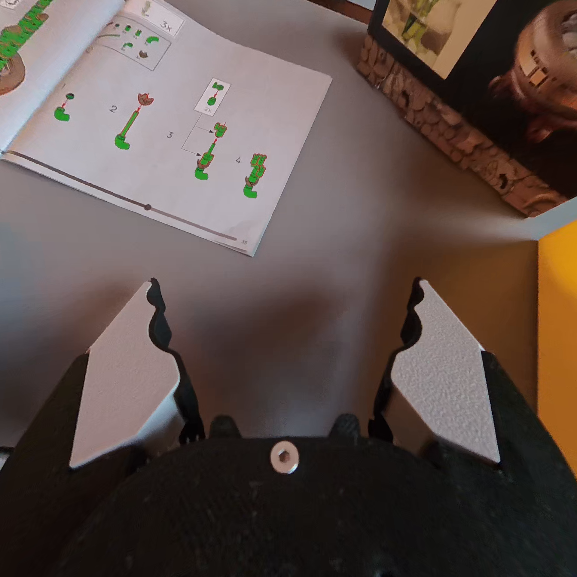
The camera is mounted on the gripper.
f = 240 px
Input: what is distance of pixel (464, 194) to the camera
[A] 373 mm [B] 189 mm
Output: B
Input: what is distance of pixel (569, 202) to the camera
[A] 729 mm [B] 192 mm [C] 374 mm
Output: B
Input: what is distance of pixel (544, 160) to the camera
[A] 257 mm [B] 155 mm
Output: B
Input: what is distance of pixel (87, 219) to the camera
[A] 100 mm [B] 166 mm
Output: B
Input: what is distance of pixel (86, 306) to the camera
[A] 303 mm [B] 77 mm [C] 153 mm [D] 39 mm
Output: C
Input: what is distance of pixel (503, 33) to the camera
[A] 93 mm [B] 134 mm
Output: B
